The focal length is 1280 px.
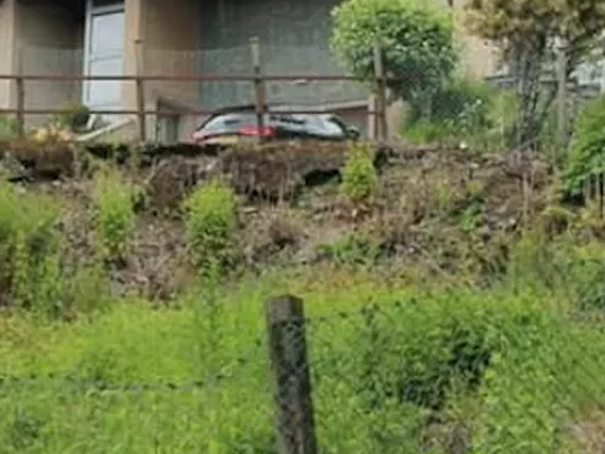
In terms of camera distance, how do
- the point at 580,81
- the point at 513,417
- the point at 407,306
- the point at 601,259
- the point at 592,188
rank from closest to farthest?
the point at 513,417, the point at 407,306, the point at 601,259, the point at 592,188, the point at 580,81

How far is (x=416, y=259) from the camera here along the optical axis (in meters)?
14.1

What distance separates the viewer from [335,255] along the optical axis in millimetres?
14442

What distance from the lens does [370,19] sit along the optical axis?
19.1 m

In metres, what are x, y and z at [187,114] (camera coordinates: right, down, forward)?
(-1.72, -1.67, 19.06)

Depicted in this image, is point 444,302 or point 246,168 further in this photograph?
point 246,168

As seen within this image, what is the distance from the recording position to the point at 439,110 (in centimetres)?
1915

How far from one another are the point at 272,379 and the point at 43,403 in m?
3.24

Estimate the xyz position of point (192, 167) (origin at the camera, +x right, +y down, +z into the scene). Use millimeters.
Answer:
(-1425, -774, 16599)

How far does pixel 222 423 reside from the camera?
16.3ft

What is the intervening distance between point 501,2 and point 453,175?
2.98 metres

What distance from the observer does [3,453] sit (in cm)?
685

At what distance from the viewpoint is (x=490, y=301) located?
31.2 feet

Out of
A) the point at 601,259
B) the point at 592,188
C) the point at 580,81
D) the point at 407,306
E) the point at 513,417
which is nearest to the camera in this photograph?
the point at 513,417

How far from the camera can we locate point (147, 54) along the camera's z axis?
23.8 metres

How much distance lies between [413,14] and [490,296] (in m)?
9.66

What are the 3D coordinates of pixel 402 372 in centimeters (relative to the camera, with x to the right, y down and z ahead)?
(59, 88, 782)

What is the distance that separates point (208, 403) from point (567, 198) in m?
10.3

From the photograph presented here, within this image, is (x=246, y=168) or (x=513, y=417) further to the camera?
(x=246, y=168)

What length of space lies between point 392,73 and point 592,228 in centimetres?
611

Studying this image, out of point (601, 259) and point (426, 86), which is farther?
point (426, 86)

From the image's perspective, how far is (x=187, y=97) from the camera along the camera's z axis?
2261 cm

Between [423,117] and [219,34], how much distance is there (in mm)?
7535
